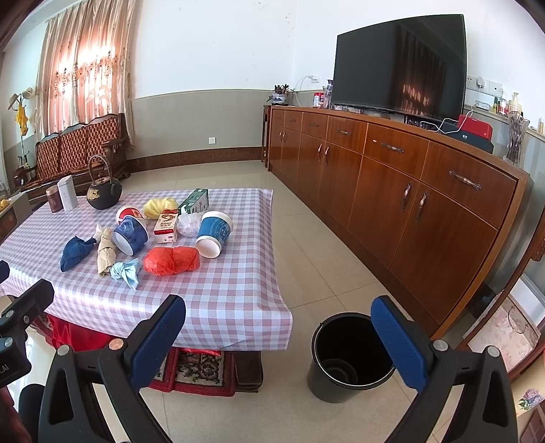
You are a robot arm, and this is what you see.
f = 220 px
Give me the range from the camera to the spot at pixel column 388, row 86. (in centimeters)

104.0

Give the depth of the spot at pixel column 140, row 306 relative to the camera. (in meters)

0.316

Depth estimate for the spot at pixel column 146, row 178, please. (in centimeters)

229.4

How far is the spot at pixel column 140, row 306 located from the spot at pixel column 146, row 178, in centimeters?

243.5

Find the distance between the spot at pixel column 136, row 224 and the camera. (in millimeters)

417

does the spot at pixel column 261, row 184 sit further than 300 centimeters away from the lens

No

